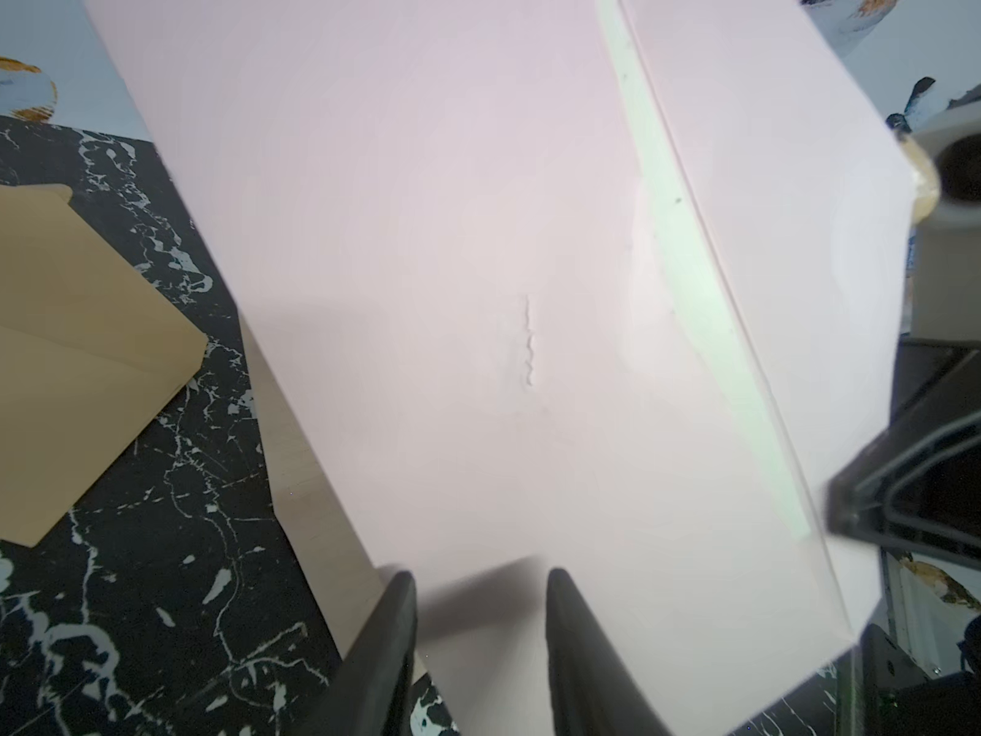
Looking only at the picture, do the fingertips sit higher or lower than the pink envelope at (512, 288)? Lower.
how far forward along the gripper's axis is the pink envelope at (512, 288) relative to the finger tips 0.9 inches.
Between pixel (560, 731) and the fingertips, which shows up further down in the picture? Pixel (560, 731).
